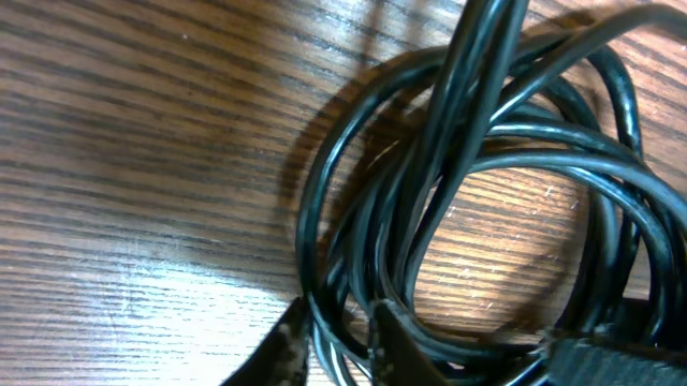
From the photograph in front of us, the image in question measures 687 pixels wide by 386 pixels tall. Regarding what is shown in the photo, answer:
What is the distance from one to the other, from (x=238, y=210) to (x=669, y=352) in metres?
0.109

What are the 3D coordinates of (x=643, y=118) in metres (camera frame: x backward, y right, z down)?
(-0.097, 0.084, -0.021)

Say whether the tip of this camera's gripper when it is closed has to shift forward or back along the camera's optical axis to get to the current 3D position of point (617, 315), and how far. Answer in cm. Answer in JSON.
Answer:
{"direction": "forward", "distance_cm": 1.8}

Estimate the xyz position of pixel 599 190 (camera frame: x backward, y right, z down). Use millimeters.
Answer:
(-95, 70, -1)

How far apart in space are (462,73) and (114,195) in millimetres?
78

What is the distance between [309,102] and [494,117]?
0.041 meters

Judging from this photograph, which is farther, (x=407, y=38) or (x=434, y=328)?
(x=434, y=328)

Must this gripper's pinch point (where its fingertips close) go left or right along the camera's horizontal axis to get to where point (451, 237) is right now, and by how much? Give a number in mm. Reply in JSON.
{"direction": "right", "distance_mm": 32}

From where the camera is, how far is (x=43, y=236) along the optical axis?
0.245ft

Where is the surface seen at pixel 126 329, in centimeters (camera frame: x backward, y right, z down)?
(-9.1, -5.7, 3.6)

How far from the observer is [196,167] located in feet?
0.247

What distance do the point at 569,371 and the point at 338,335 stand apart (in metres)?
0.064

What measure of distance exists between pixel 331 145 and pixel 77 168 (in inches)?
2.05

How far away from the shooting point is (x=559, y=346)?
0.316 feet

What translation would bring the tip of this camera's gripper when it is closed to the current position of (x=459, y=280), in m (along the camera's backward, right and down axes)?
(-0.015, 0.038, -0.006)

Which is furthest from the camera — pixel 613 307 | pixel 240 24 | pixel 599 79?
pixel 613 307

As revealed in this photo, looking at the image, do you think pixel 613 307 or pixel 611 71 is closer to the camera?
pixel 611 71

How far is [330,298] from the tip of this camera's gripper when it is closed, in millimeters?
6

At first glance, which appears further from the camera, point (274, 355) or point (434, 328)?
point (434, 328)

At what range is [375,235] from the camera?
87 millimetres

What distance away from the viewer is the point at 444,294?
0.367 feet

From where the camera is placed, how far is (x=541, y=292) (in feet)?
0.404

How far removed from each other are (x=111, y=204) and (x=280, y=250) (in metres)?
0.039

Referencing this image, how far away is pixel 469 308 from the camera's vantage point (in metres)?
0.118

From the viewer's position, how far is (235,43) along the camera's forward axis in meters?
0.066

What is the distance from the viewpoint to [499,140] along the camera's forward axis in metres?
0.089

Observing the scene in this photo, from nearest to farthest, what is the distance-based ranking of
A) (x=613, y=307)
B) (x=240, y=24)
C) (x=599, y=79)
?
(x=240, y=24), (x=599, y=79), (x=613, y=307)
